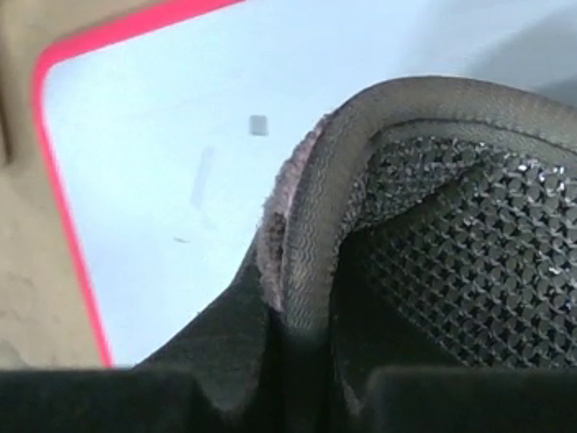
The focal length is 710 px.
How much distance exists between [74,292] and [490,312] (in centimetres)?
19.4

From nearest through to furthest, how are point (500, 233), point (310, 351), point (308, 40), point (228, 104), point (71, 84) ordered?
point (310, 351) < point (500, 233) < point (308, 40) < point (228, 104) < point (71, 84)

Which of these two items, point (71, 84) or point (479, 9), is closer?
point (479, 9)

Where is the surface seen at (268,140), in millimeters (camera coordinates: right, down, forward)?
(-5, -18, 163)

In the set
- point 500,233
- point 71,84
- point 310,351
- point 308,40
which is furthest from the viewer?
point 71,84

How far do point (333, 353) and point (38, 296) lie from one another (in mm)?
244

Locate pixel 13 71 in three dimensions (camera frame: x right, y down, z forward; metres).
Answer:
(-0.097, -0.051, 0.251)

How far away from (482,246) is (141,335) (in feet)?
0.490

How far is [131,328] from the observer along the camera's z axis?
9.50 inches

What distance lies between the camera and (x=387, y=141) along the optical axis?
11.0 centimetres

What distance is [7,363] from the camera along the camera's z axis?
14.02 inches

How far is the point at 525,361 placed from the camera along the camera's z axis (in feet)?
0.385

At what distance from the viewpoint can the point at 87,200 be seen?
23.6cm

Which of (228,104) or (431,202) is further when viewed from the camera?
(228,104)

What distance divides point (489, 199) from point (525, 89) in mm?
19

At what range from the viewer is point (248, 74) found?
0.160 metres

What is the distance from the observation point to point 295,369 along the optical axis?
0.077 metres

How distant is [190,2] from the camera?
0.168 m

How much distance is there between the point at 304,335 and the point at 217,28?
0.096 m

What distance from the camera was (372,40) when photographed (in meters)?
0.133

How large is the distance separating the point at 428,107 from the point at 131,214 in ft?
0.435

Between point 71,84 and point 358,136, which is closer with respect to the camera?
point 358,136

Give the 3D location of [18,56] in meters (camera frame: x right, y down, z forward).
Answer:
(-0.094, -0.056, 0.246)
